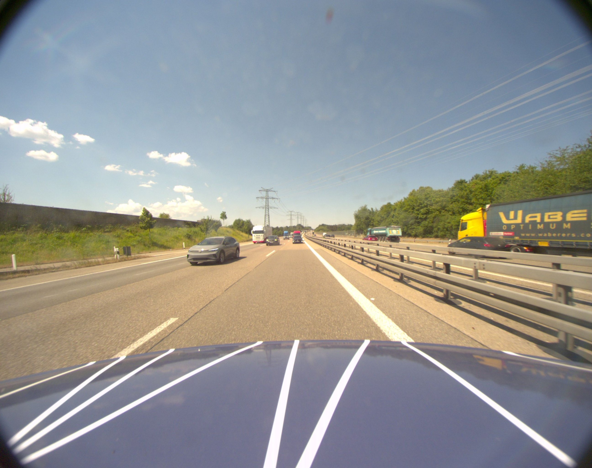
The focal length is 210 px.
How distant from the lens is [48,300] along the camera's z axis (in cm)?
619

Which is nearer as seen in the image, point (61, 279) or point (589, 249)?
point (61, 279)

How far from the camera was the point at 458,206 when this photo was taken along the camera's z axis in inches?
1866

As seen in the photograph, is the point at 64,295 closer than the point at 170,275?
Yes

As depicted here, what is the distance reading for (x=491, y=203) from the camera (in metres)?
38.5

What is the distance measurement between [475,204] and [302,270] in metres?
51.3

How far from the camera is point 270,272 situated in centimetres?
954

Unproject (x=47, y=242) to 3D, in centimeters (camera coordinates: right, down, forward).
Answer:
(-2513, 59, 2091)

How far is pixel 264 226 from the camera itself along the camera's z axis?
1768 inches

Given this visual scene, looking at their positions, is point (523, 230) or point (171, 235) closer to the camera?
point (523, 230)

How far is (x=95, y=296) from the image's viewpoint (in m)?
6.31

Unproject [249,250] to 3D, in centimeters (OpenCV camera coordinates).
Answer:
(-555, 162, 2439)

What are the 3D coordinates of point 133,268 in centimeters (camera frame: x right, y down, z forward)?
(-959, 190, 1220)

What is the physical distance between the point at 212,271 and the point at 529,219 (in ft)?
65.9

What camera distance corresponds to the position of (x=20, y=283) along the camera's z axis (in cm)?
899

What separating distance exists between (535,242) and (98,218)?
43.9m

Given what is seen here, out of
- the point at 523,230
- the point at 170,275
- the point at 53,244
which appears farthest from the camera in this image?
the point at 53,244

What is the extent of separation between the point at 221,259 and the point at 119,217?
30178 millimetres

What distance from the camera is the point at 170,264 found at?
45.4 feet

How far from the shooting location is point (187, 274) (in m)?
9.74

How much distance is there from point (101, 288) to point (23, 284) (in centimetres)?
491

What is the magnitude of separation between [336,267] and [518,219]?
14.2 m

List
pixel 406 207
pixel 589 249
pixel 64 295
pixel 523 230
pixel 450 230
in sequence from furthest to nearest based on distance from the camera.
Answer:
pixel 406 207
pixel 450 230
pixel 523 230
pixel 589 249
pixel 64 295
